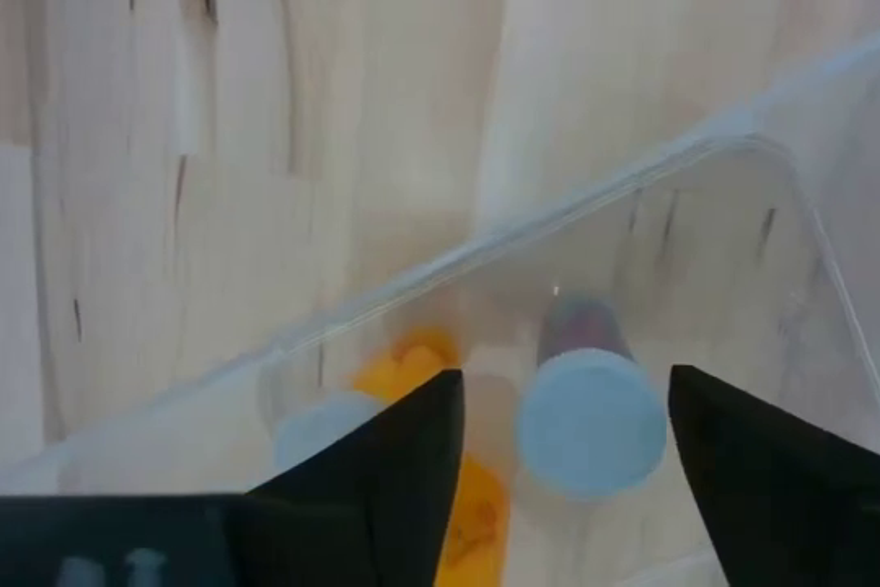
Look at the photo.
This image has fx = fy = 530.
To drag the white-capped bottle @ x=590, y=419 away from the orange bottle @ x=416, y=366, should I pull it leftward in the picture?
no
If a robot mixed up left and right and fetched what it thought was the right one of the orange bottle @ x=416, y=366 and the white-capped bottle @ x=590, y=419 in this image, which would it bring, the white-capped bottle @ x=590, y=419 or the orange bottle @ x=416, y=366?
the orange bottle
